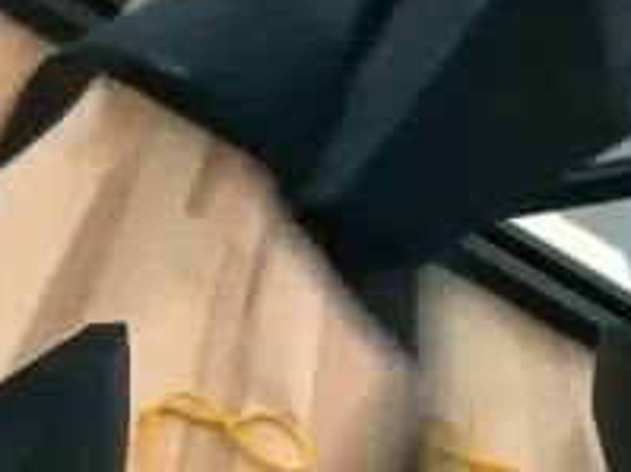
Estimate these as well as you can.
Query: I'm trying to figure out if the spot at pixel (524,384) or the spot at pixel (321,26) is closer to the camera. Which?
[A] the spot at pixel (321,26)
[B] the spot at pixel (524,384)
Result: [A]
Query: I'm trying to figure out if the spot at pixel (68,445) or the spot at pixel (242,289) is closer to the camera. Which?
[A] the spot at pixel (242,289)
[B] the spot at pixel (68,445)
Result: [B]
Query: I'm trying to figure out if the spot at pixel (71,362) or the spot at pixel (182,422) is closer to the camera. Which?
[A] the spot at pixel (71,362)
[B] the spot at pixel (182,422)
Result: [A]
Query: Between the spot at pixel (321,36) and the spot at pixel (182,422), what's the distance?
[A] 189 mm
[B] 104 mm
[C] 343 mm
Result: [C]
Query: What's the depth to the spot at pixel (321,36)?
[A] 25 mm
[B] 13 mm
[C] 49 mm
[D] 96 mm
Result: [D]
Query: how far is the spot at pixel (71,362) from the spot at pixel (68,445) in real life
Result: 14 mm
